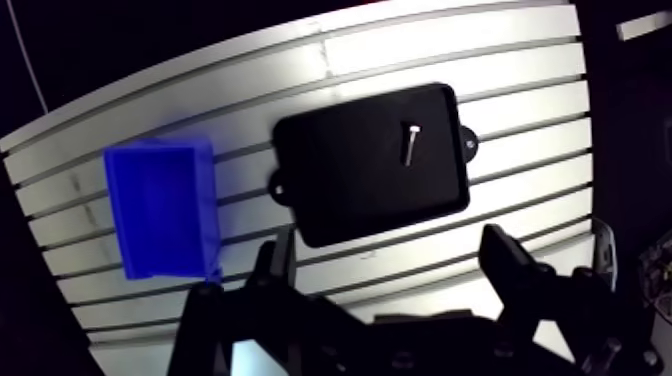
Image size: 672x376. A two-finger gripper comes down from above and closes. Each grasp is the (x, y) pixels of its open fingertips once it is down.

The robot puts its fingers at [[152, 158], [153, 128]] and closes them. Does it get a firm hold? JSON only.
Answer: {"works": true}

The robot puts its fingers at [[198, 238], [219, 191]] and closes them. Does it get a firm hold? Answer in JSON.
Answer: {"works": false, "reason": "slips"}

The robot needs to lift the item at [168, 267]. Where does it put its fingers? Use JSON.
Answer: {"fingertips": [[193, 202], [220, 199]]}

